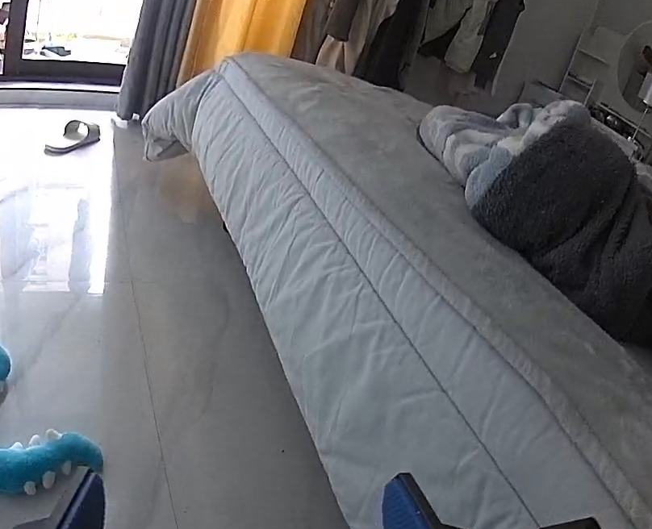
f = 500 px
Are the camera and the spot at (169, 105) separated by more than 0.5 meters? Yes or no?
yes
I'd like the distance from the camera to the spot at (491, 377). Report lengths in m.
0.361 meters
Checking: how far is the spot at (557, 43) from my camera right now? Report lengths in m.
2.388 meters
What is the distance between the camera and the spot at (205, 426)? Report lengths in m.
0.708 meters
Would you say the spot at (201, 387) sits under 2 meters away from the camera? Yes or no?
yes
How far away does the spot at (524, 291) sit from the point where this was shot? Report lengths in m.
0.426 meters
